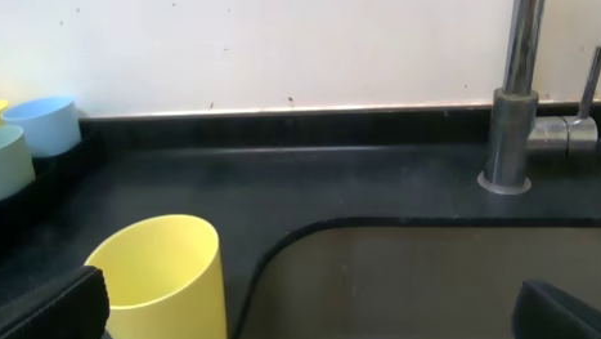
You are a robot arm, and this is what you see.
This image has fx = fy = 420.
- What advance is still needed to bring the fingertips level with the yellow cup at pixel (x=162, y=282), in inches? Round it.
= 5
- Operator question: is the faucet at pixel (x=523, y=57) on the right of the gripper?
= Yes
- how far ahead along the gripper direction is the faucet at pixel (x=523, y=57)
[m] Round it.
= 0.27
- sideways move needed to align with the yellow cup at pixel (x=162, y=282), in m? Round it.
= left 0.10
